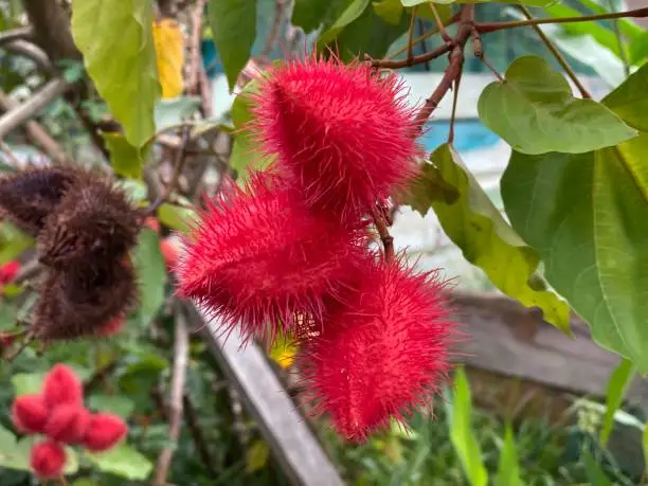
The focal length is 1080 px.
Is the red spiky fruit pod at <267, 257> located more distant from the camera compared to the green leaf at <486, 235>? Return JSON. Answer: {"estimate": false}
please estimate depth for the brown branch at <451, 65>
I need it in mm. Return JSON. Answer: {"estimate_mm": 274}
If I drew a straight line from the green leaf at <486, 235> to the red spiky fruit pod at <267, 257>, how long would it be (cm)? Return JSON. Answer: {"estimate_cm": 7.7}
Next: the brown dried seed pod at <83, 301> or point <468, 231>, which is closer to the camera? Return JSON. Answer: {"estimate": "point <468, 231>"}
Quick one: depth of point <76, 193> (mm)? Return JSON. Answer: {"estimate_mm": 364}
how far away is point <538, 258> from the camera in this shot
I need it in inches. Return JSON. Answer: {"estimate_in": 11.4}
